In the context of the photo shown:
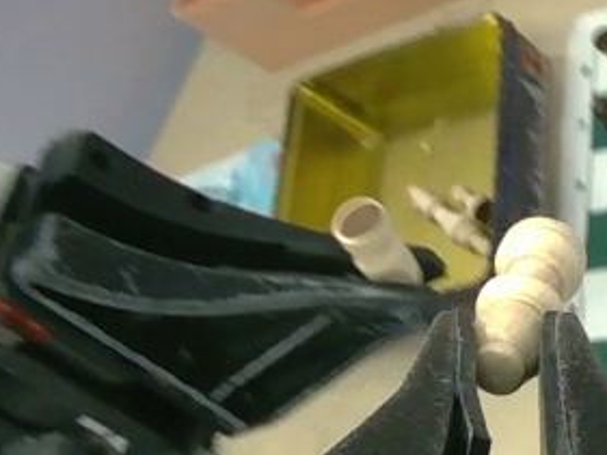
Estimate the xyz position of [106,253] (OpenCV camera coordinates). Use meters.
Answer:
(-0.053, 0.007, 0.283)

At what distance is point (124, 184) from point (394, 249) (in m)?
0.08

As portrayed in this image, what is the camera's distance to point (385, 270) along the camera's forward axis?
0.991 ft

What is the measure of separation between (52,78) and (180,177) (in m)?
0.13

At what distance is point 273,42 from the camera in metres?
0.72

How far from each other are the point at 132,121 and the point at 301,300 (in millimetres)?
592

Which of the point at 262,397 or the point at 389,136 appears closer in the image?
the point at 262,397

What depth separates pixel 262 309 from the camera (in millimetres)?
296

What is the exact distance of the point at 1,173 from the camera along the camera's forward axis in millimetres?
300

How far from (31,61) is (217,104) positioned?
5.63 inches

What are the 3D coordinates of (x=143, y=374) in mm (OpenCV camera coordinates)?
(-46, 44, 298)

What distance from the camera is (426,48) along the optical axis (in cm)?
57.6

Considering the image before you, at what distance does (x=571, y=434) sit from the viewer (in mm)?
90

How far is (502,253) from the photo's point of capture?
0.17 metres

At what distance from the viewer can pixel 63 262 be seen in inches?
10.84
